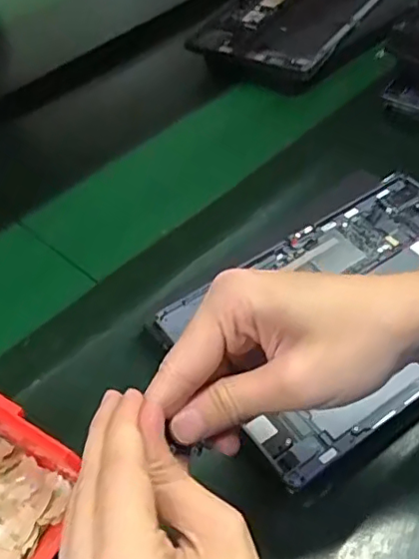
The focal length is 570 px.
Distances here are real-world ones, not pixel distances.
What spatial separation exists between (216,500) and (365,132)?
0.458m

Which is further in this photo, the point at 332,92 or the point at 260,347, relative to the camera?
the point at 332,92

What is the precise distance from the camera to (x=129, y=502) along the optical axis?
7.63 inches

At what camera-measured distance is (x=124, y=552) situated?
180 mm

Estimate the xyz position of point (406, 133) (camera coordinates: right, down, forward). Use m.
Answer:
(0.196, -0.144, 0.571)

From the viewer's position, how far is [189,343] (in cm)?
24.9

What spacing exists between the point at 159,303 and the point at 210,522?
237 mm

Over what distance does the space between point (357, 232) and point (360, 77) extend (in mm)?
228

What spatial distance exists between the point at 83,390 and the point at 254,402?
0.221m

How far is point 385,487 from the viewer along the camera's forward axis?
360 mm

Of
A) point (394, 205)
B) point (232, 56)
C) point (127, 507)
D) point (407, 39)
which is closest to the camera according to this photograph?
point (127, 507)

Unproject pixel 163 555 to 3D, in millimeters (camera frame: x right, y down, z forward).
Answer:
(-16, 92, 186)

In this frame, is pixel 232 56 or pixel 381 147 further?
pixel 232 56

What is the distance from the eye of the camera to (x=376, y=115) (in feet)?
1.888

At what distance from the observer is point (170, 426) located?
25.2 cm

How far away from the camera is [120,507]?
191mm

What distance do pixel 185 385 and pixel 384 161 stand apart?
0.422m

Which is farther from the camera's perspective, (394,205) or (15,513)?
(394,205)

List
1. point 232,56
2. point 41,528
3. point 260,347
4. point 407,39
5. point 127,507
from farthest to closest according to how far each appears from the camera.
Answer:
point 232,56 → point 407,39 → point 41,528 → point 260,347 → point 127,507

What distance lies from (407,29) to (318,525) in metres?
0.461

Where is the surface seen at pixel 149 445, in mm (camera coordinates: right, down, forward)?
(-24, 66, 227)

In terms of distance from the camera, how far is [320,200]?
521mm

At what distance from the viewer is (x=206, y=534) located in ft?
0.706
